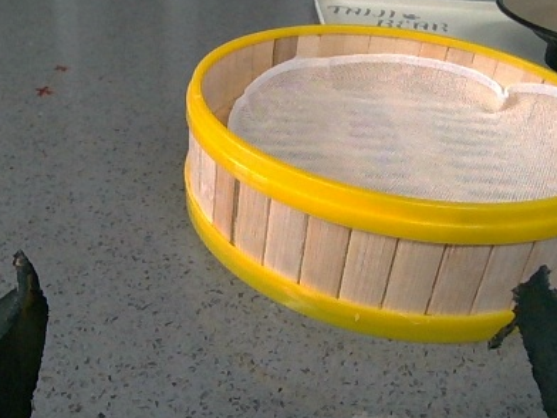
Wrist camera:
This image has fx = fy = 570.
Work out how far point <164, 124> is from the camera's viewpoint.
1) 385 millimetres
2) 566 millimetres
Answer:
1
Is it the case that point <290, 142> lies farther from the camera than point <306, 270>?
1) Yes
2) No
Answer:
1
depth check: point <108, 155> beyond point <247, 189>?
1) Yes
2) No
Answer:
1
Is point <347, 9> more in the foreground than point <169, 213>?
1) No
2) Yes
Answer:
1
